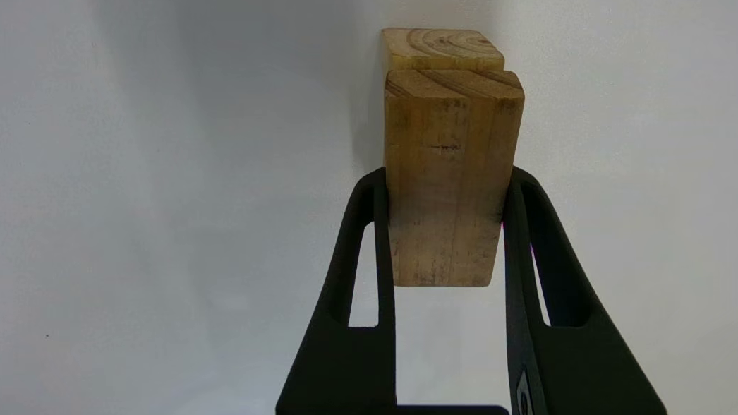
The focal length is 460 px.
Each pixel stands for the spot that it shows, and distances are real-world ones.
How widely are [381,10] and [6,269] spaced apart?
208 mm

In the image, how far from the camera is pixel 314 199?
24.0cm

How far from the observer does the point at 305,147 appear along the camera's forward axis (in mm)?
221

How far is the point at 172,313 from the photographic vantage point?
0.809 feet

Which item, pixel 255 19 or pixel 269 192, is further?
pixel 269 192

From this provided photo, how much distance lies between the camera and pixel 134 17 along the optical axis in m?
0.17

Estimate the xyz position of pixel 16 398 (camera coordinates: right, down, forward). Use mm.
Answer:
(-197, 107, 234)

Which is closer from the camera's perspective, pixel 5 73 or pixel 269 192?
pixel 5 73

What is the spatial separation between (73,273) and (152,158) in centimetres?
7.4

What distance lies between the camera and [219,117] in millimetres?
205

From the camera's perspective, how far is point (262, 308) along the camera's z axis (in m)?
0.27

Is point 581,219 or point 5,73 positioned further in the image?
point 581,219

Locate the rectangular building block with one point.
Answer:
[447,185]

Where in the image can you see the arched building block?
(442, 51)

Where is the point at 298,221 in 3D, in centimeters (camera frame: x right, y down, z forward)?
(-3.8, 0.8, 24.6)

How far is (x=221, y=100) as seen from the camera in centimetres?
20.1

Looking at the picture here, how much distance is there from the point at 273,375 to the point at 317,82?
0.20m

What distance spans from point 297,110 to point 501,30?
9.5 cm

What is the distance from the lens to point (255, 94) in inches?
8.04
